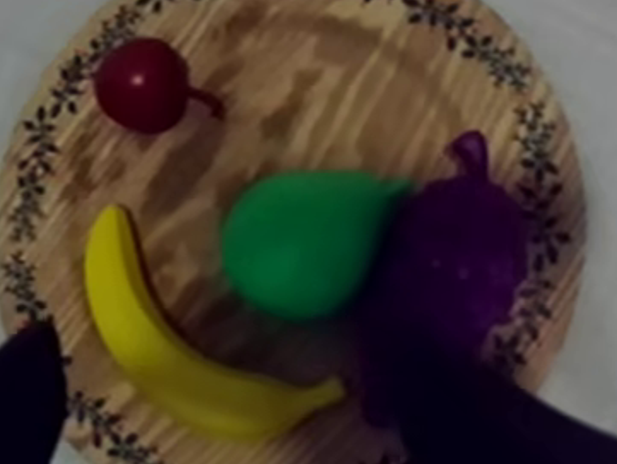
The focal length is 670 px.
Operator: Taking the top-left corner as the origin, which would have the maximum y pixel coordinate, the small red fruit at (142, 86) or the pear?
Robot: the pear
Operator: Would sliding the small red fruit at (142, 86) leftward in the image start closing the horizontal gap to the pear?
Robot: no
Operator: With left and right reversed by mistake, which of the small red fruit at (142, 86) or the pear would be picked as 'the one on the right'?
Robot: the small red fruit
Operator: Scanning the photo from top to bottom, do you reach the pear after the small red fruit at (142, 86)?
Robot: yes
